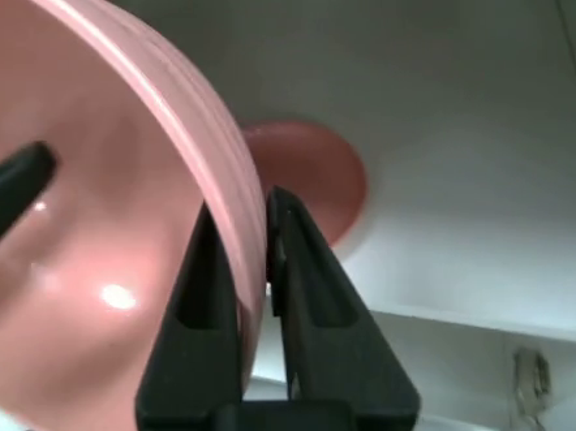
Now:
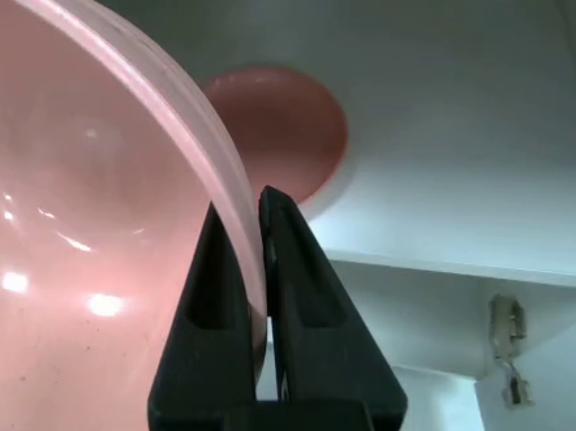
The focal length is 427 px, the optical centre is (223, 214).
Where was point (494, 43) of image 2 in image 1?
[511, 103]
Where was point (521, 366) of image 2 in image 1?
[547, 421]
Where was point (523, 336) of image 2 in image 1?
[547, 391]
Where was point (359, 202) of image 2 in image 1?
[378, 251]
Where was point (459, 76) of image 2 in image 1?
[477, 133]
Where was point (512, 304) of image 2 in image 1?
[537, 358]
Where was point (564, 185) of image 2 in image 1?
out of view
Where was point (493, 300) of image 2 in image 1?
[516, 353]
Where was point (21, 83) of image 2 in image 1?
[86, 154]
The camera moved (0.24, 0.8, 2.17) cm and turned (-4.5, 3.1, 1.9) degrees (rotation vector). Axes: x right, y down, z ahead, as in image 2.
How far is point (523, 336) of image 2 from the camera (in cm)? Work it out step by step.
Match in image 1: (547, 391)
Lens distortion: small
With the camera's turn undone = (547, 391) rotated by (4.5, -3.1, -1.9) degrees = (509, 337)
Disparity in x = 509 - 523 = -14 px
Pixels from centre = 509 - 223 = 286 px
Depth = (focal length * move right - pixels from centre * move ahead) / disparity = (427 * 0.24 - 286 * 2.17) / (-14) = (102.48 - 620.62) / (-14) = -518.14 / (-14) = 37.0 cm
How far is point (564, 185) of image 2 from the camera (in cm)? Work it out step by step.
Match in image 1: out of view, so can't triangulate
Estimated depth ~ 27.3 cm
